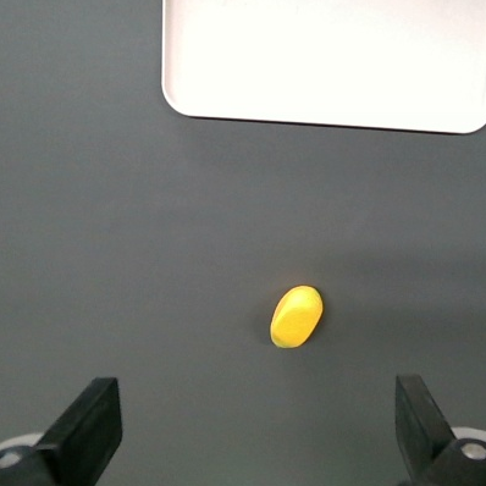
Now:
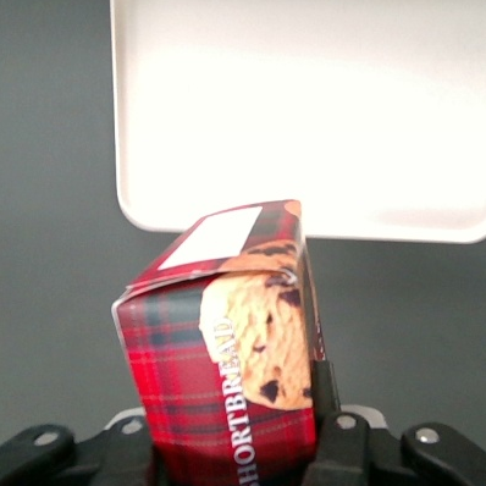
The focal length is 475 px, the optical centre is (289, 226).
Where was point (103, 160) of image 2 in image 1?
[149, 58]
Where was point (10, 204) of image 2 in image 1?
[64, 98]
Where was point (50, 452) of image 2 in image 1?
on the gripper
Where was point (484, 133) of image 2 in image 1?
[481, 38]
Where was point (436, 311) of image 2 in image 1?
[438, 200]
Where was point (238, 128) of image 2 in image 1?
[270, 30]
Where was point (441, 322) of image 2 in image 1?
[442, 210]
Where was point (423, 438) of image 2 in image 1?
on the gripper
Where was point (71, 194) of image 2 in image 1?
[119, 89]
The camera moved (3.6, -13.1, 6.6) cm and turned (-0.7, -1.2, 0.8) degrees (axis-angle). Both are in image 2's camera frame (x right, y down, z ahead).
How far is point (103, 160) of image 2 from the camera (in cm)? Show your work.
In image 1: (149, 58)
Lens distortion: small
With the camera's turn undone = (149, 58) rotated by (0.7, 1.2, -0.8) degrees = (157, 54)
Parallax in y = 54 - 160 = -106 px
Pixels from centre = 54 - 226 = -172 px
Depth = (focal length · move down - pixels from centre · move ahead) / parallax = (475 · (-13.1) - (-172) · 6.6) / (-106) = (-6222.5 - (-1135.2)) / (-106) = -5087.3 / (-106) = 48.0 cm
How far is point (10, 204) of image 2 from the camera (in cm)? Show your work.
In image 1: (64, 98)
Lens distortion: small
With the camera's turn undone = (64, 98) rotated by (0.7, 1.2, -0.8) degrees = (74, 96)
Parallax in y = 96 - 204 = -108 px
Pixels from centre = 96 - 226 = -130 px
Depth = (focal length · move down - pixels from centre · move ahead) / parallax = (475 · (-13.1) - (-130) · 6.6) / (-108) = (-6222.5 - (-858)) / (-108) = -5364.5 / (-108) = 49.7 cm
